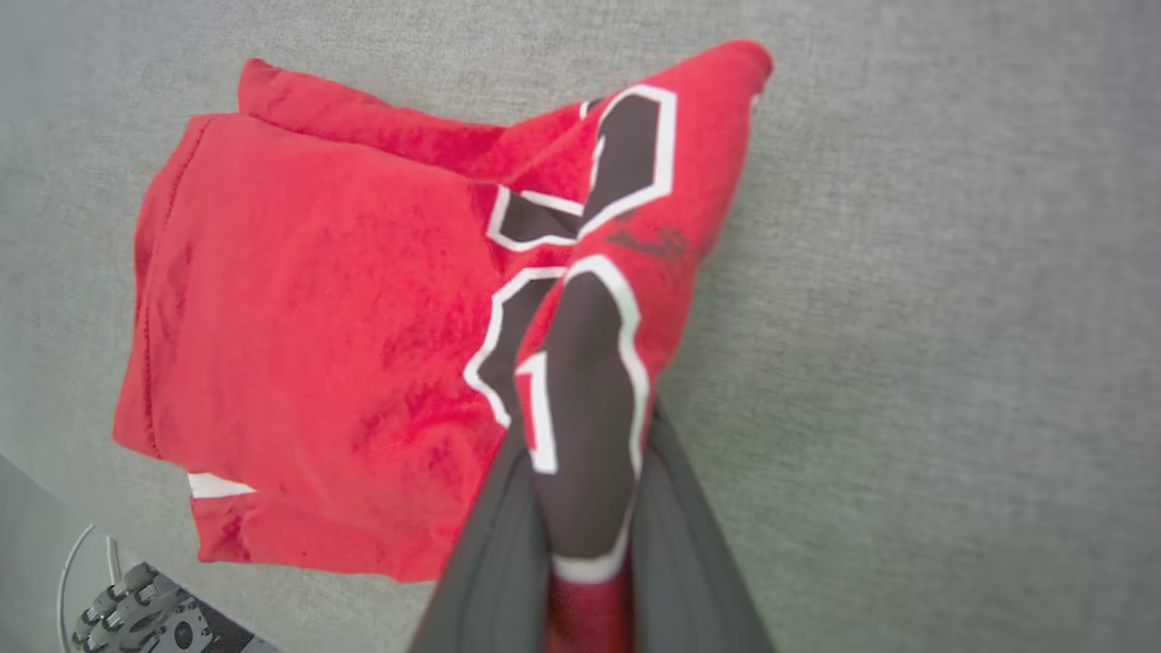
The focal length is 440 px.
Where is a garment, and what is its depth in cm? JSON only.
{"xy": [417, 270], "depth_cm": 12.8}
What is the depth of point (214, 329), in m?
0.143
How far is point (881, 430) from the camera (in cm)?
12.2
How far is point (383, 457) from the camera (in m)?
0.128
